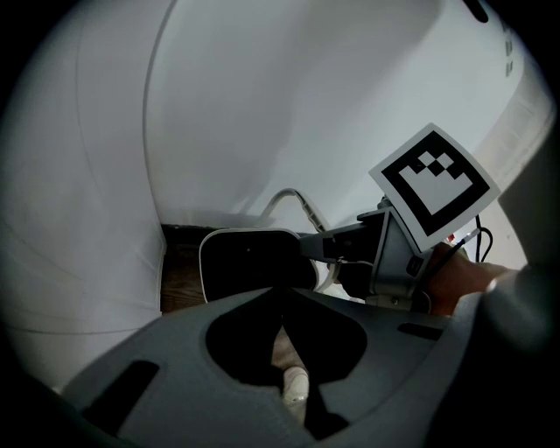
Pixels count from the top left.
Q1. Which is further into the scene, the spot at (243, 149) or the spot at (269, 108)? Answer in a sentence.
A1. Comparing the spot at (269, 108) and the spot at (243, 149), the more distant object is the spot at (243, 149).

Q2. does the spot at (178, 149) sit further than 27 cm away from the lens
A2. no

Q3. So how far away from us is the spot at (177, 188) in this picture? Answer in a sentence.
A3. The camera sees the spot at (177, 188) at a depth of 21.4 cm.

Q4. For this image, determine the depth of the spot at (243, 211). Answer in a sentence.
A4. In camera coordinates, the spot at (243, 211) has a depth of 32.5 cm.

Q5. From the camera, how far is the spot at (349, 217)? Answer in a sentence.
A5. As far as I can tell, the spot at (349, 217) is 49.4 cm from the camera.

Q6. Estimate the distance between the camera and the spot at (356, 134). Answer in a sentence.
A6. The spot at (356, 134) lies at roughly 20.7 cm from the camera.

